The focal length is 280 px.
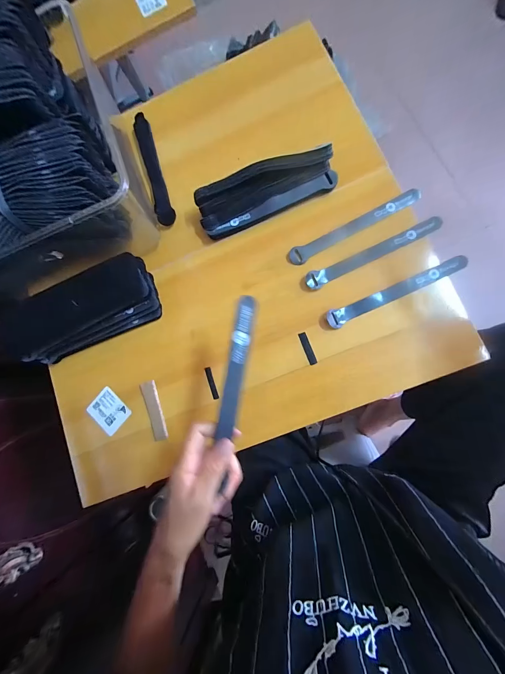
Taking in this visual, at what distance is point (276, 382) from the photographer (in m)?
0.390

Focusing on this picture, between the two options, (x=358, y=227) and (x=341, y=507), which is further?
(x=358, y=227)

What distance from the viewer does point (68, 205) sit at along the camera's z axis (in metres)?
0.315

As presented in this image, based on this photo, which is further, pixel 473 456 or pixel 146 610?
pixel 473 456

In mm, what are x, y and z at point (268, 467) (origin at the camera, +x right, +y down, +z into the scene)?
(24, 200, 426)

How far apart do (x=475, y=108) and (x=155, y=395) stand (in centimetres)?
171.3

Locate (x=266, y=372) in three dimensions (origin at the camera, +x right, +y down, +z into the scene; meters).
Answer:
(0.020, 0.049, 0.393)

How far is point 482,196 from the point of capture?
1.350 meters

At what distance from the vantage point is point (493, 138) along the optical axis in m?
1.227

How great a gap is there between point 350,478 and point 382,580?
14.8 cm

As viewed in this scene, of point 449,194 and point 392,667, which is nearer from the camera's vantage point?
point 392,667

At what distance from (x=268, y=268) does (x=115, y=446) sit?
0.471m

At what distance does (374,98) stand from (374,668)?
180.6 cm

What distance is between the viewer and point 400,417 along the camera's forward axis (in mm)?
638

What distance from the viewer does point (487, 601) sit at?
20.1 centimetres

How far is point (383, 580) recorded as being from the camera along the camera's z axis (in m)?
0.246

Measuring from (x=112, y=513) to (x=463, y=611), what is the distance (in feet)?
1.845

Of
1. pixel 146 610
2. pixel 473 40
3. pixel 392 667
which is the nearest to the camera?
pixel 392 667

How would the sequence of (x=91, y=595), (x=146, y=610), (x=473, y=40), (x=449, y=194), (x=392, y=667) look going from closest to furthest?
(x=392, y=667)
(x=146, y=610)
(x=91, y=595)
(x=449, y=194)
(x=473, y=40)

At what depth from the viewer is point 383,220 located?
39.6 centimetres

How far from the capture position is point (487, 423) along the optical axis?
0.418 meters

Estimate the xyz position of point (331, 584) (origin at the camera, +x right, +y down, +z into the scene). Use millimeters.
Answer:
(69, 218, 246)

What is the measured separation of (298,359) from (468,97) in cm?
154.6
